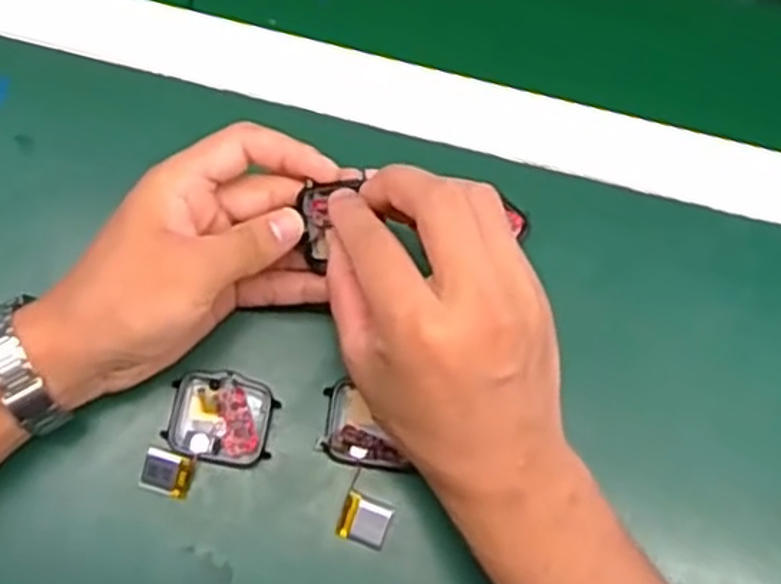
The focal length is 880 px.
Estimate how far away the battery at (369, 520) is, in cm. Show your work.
Opposite edges: (341, 511), (389, 528)
Actual size ≈ 2.2 cm
Apparent size = sqrt((389 - 341)^2 + (528 - 511)^2) = 51 px
Depth = focal length * actual size / apparent size = 880 * 2.2 / 51 = 38.0 cm
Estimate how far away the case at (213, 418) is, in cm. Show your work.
Opposite edges: (162, 431), (268, 457)
Actual size ≈ 5.0 cm
Apparent size = sqrt((268 - 162)^2 + (457 - 431)^2) = 109 px
Depth = focal length * actual size / apparent size = 880 * 5.0 / 109 = 40.4 cm
